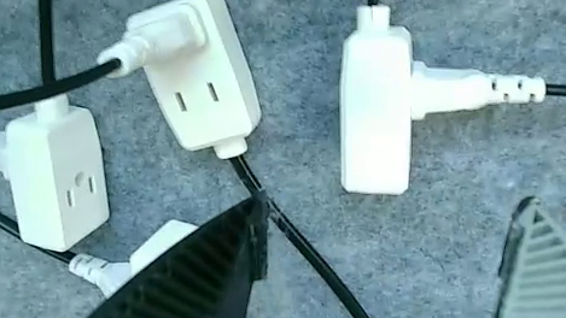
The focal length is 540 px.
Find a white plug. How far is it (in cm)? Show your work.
Pixel: (186, 45)
Endpoints: (153, 7), (203, 148)
Apparent size = sqrt((203 - 153)^2 + (148 - 7)^2) = 150 px
True size ≈ 4.8 cm
Distance = focal length * true size / apparent size = 540 * 4.8 / 150 = 17.3 cm
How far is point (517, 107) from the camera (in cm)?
18.0
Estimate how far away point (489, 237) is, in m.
0.20
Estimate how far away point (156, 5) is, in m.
0.19
